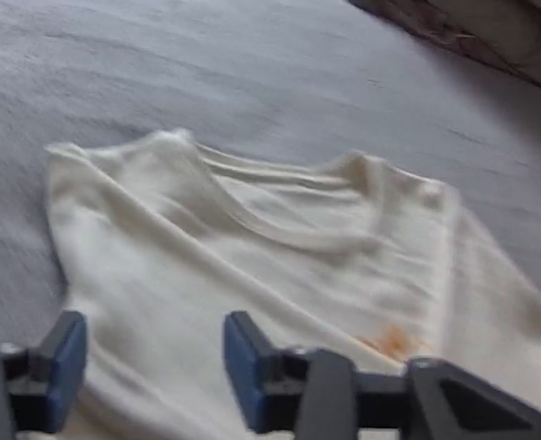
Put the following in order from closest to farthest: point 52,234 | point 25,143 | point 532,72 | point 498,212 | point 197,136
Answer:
1. point 52,234
2. point 25,143
3. point 197,136
4. point 498,212
5. point 532,72

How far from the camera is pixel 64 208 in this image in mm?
258

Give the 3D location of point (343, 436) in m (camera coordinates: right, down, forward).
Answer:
(0.012, 0.032, 0.080)

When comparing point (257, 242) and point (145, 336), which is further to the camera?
point (257, 242)

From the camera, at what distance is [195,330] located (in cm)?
24.0

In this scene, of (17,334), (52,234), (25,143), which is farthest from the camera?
(25,143)

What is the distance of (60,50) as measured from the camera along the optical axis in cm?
39.1

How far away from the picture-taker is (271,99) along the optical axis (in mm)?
469

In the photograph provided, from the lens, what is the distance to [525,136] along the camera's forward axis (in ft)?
2.28

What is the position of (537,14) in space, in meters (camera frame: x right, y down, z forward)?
(0.501, -0.354, 0.906)

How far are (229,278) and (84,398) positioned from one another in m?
0.10

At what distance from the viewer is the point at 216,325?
0.818ft

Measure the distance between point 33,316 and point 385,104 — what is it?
437mm

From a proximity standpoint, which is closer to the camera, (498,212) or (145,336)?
(145,336)

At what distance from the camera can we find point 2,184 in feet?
0.87

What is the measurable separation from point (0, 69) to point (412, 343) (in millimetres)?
308

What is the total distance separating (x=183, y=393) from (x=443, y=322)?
0.571ft

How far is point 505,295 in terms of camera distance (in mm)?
364

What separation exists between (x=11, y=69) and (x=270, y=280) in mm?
223

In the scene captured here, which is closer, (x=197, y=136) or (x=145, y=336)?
(x=145, y=336)

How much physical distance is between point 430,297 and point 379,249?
4.4cm

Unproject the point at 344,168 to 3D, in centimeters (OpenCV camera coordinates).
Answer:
(5.4, -3.6, 41.0)

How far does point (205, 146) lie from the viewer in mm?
362
